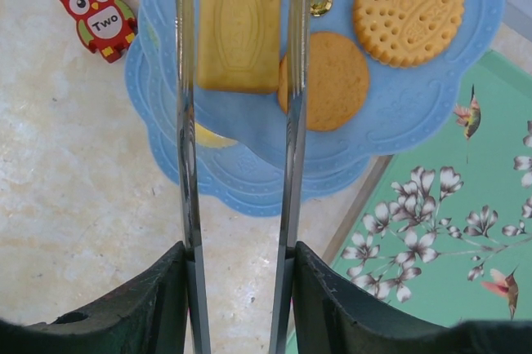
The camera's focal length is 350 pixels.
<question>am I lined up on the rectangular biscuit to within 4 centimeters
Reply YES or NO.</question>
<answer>NO</answer>
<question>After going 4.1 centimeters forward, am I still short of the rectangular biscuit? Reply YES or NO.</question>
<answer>YES</answer>
